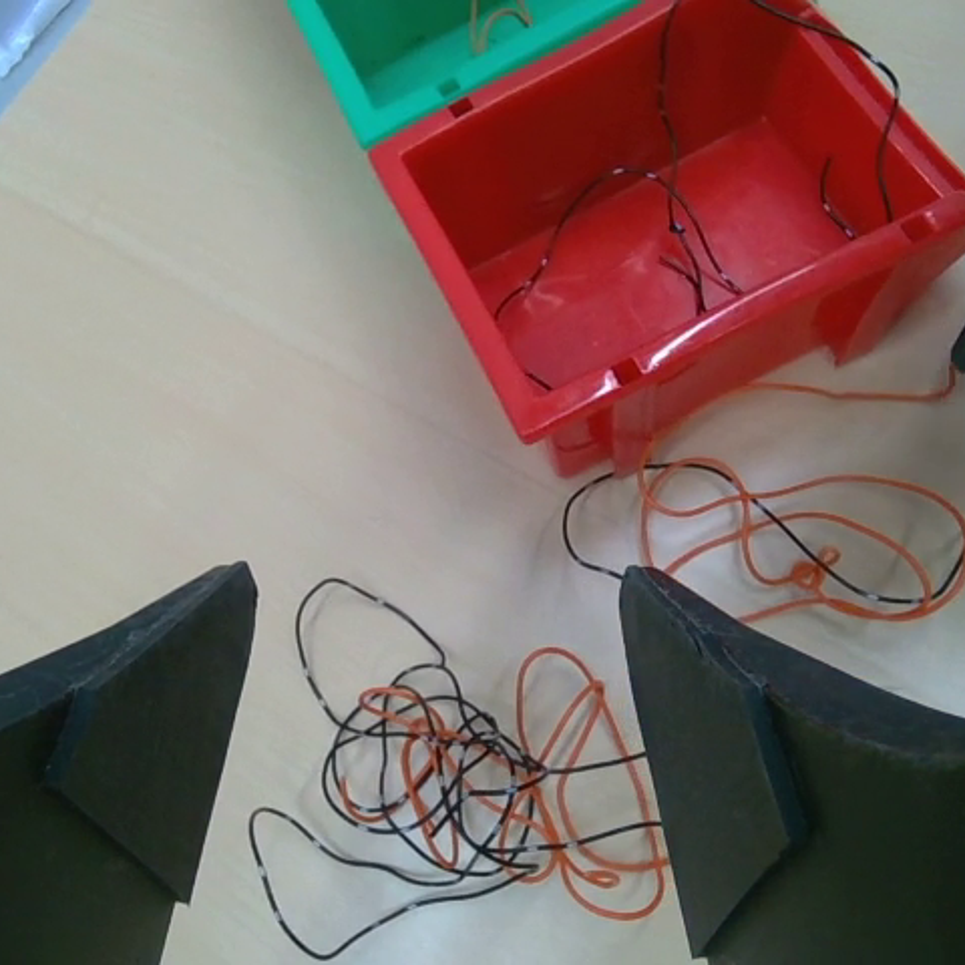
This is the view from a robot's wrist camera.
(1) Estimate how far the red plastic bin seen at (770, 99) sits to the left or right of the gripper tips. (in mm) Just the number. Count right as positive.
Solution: 126
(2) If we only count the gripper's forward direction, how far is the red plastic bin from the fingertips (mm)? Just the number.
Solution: 230
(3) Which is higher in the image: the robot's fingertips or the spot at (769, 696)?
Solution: the robot's fingertips
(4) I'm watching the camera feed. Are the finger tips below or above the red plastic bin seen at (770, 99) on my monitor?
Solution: below
